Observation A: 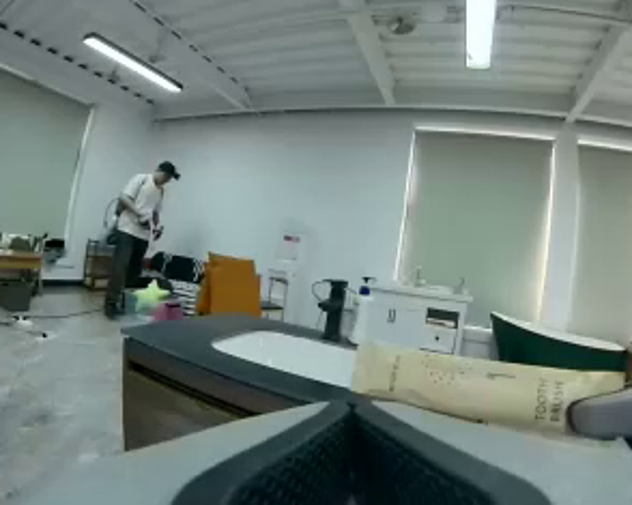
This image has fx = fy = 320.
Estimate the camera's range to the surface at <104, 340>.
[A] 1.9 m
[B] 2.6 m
[B]
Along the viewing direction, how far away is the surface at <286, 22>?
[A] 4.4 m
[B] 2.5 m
[B]
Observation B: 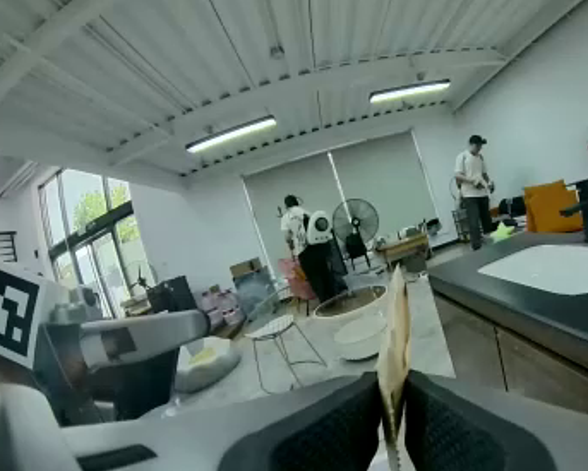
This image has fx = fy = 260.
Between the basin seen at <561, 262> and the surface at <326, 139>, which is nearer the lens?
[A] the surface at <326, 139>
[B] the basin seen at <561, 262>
[B]
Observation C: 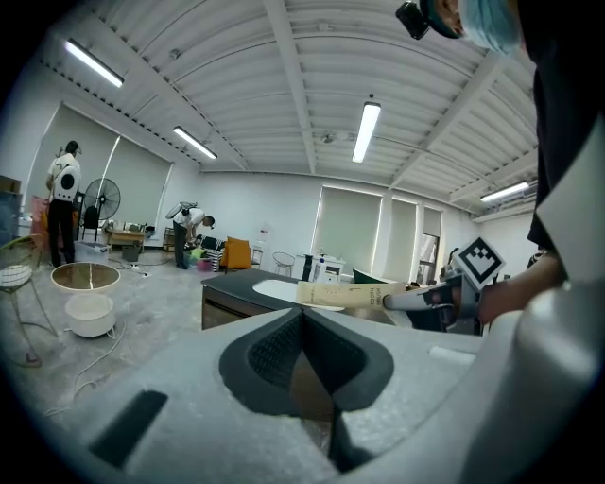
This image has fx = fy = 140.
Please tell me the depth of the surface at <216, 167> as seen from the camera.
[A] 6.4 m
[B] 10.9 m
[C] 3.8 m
[C]
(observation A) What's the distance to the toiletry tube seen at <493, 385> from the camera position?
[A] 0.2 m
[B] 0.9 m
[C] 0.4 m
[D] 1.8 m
[A]
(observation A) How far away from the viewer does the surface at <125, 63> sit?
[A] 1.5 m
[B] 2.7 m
[B]
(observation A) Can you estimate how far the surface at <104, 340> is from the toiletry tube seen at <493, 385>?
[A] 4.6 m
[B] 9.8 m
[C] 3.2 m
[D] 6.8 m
[C]
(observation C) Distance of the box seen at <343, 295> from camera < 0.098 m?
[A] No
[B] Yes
[A]
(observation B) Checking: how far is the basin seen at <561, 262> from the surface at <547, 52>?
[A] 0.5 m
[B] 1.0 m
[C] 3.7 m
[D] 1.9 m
[C]
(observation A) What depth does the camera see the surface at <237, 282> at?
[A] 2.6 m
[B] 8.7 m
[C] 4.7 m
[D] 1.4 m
[A]
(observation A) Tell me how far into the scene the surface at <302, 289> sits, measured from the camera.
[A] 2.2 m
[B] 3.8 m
[B]
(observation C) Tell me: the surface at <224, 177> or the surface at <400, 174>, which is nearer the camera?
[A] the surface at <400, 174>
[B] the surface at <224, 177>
[A]
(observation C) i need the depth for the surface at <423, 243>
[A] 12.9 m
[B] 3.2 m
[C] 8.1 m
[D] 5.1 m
[B]
